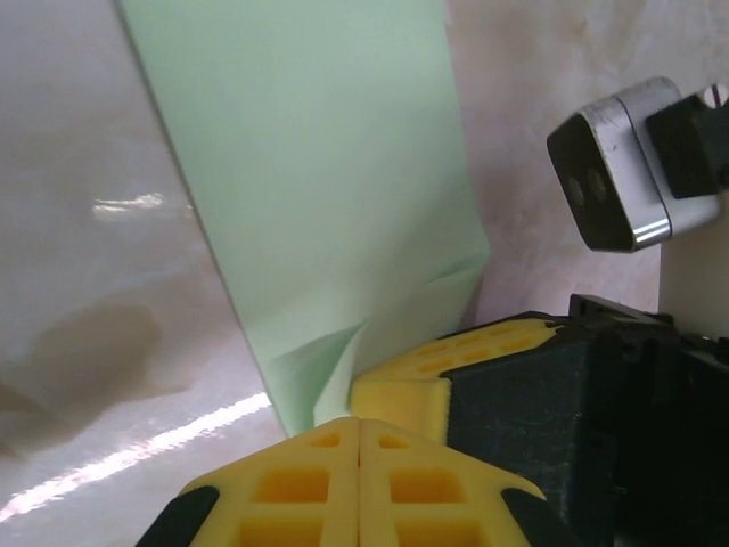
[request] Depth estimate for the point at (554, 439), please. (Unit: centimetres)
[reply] About 10.7 cm
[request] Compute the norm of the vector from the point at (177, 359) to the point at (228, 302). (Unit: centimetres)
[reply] About 1.8 cm
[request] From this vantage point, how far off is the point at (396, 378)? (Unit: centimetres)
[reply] About 12.3 cm
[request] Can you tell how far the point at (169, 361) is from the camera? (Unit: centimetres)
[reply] About 10.8 cm
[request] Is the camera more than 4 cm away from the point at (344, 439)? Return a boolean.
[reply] True
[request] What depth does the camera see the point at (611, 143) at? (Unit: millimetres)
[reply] About 101 mm
